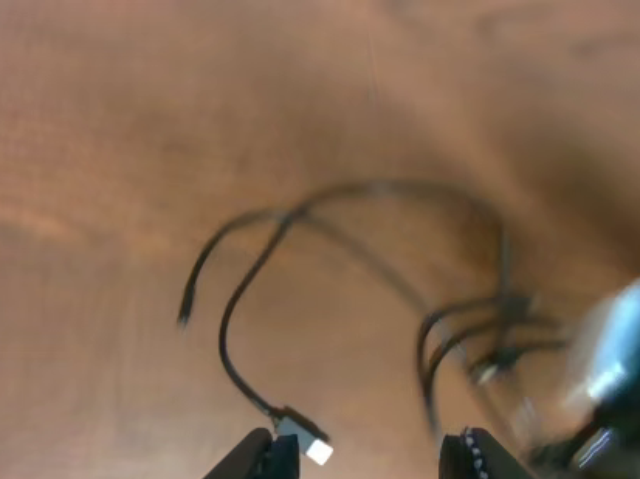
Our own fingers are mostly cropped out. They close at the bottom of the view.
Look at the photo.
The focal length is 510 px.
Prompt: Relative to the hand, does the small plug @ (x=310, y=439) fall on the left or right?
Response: left

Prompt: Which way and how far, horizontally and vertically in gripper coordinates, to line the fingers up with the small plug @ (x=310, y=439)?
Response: 0.042 m left, then 0.181 m down

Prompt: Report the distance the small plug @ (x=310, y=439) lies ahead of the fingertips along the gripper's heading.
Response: roughly 0.194 m

